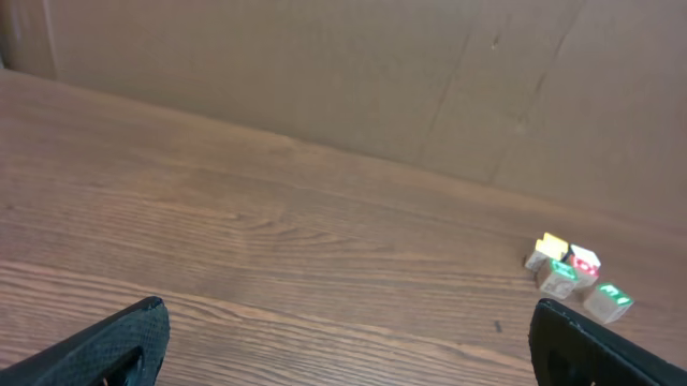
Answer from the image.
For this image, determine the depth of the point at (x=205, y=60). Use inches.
~21.6 inches
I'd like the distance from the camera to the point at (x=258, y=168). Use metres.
~0.488 metres
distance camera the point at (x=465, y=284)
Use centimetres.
~38.3 centimetres
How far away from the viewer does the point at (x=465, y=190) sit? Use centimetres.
~59.3 centimetres
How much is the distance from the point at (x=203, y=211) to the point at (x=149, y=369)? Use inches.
~12.4 inches
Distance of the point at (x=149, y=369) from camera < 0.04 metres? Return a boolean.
False
